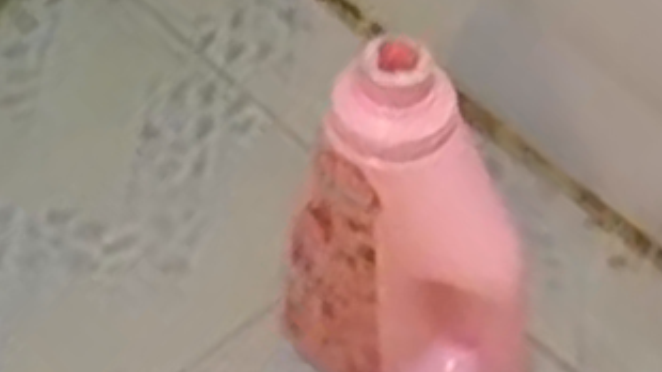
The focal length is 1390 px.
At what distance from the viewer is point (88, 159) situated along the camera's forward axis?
2.687 feet

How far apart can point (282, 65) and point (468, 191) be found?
0.268 metres

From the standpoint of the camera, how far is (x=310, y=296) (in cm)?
69.5

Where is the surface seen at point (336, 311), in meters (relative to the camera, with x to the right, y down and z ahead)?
(0.003, 0.061, 0.679)

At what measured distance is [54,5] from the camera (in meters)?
0.880

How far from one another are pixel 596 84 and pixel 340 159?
19.9 centimetres

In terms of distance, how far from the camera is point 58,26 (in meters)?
0.867

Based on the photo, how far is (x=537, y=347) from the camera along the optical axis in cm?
75.1

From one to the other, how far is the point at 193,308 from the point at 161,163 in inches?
4.05

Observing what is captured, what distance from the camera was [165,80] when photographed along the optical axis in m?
0.854

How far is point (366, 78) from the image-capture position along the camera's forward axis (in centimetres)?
59.0

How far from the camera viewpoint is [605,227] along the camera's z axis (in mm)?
797

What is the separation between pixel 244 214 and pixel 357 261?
0.172 metres

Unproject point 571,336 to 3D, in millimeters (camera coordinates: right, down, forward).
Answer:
(131, 82, 757)

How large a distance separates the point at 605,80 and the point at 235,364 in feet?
0.817

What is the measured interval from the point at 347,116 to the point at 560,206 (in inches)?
9.58

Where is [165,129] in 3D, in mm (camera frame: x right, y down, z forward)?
(-99, -34, 835)

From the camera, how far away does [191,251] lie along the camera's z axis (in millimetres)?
789
